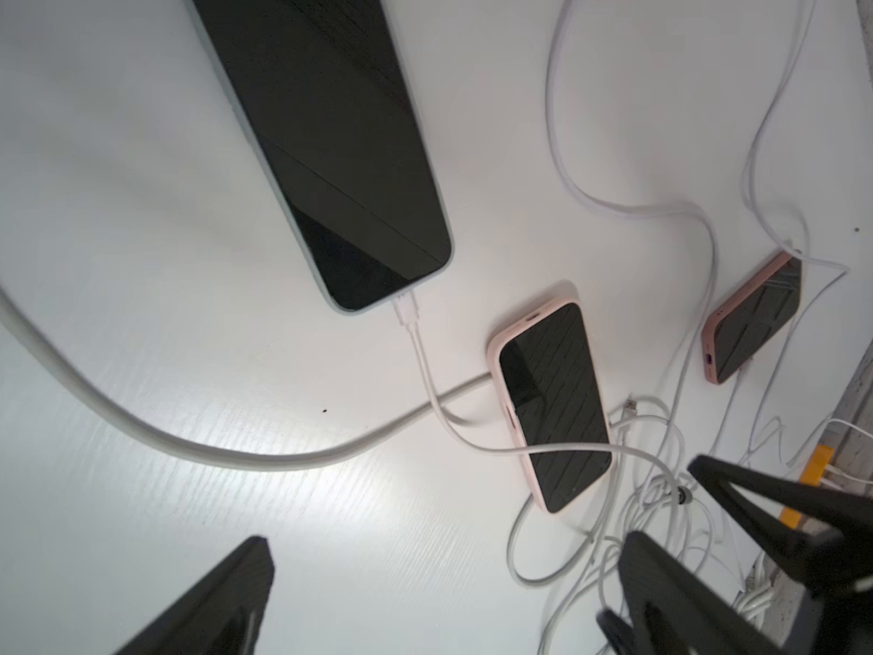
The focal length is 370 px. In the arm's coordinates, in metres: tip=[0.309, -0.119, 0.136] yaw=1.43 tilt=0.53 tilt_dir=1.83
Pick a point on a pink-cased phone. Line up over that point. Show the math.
Pink-cased phone: at (539, 315)
Going straight down, the gripper lands at: (343, 378)
Offset right in the image ≈ 0.126 m
Offset up in the image ≈ 0.021 m
Image right, in the arm's axes = (cos(yaw), sin(yaw)) = (cos(1.43), sin(1.43)) = (0.140, 0.990)
Image up, in the arm's axes = (-sin(yaw), cos(yaw)) = (-0.990, 0.140)
Move = offset right × image right + offset up × image up = 0.126 × (0.140, 0.990) + 0.021 × (-0.990, 0.140) = (-0.003, 0.128) m
Target = tip + move = (0.309, -0.119) + (-0.003, 0.128) = (0.306, 0.009) m
Length of the move = √((-0.003)² + 0.128²) = 0.128 m
Already lined up (within 0.02 m)? 0.128 ≥ 0.02, so no
